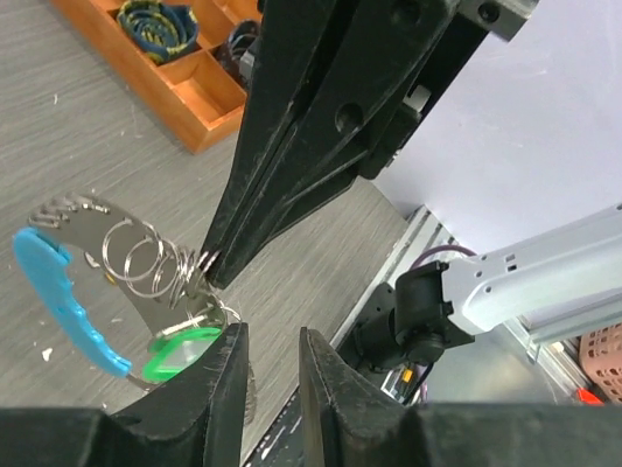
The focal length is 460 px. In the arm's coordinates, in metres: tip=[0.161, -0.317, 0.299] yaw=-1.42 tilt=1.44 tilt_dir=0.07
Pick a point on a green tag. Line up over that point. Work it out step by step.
Green tag: pixel (175, 353)
Going straight down, the gripper lands at: (91, 460)
Offset right in the image ≈ -0.019 m, after correcting for the viewing angle (in raw pixels, the point is right of the landing spot)
Offset up in the image ≈ 0.002 m
Image right, in the arm's axes = (cos(yaw), sin(yaw)) = (cos(-1.42), sin(-1.42)) = (0.150, -0.989)
Image up, in the arm's axes = (-sin(yaw), cos(yaw)) = (0.989, 0.150)
Move = offset right · image right + offset up · image up = -0.019 · (0.150, -0.989) + 0.002 · (0.989, 0.150) = (-0.001, 0.019) m
Target = tip + move = (0.161, -0.317) + (-0.001, 0.019) = (0.160, -0.298) m
Length of the move = √((-0.001)² + 0.019²) = 0.019 m
Lined up before the move (within 0.02 m)? 0.019 < 0.02, so yes
